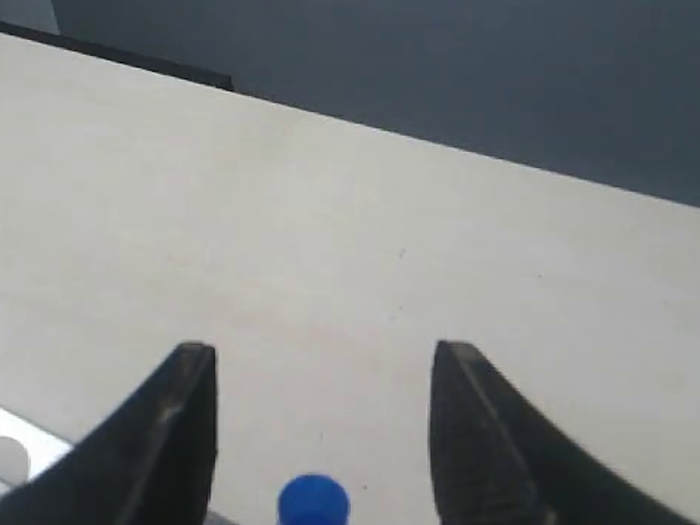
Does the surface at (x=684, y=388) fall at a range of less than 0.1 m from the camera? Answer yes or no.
no
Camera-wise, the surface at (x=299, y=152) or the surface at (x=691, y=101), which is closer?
Pretty sure it's the surface at (x=299, y=152).
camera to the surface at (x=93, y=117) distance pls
The surface at (x=93, y=117) sits about 0.436 m away.
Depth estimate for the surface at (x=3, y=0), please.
Somewhere near 1.013 m.
